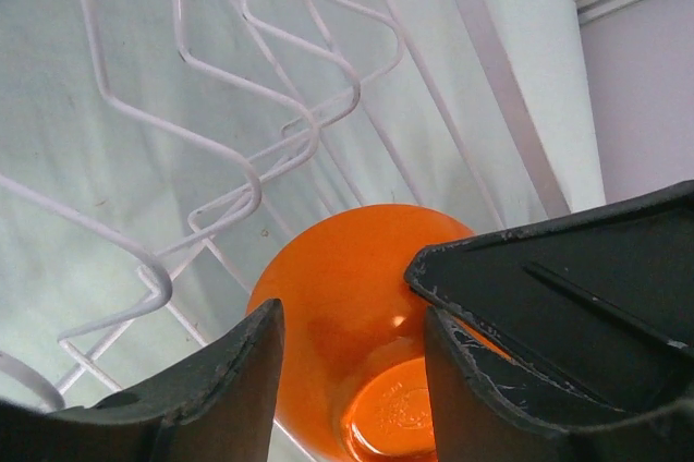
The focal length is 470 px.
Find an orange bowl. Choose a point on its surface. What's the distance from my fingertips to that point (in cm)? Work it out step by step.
Where the fingertips would meet: at (353, 319), depth: about 14.9 cm
Orange bowl: at (351, 400), depth: about 14.0 cm
Ahead = object depth - fingertip depth = 14.0 - 14.9 = -0.9 cm
Right of the fingertips: about -0.1 cm
Down from the fingertips: about 2.3 cm
Total distance = sqrt(ahead^2 + right^2 + down^2) = sqrt((-0.9)^2 + (-0.1)^2 + 2.3^2) = 2.5 cm
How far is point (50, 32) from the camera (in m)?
0.16
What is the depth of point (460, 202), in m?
0.36
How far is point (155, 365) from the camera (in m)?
0.18
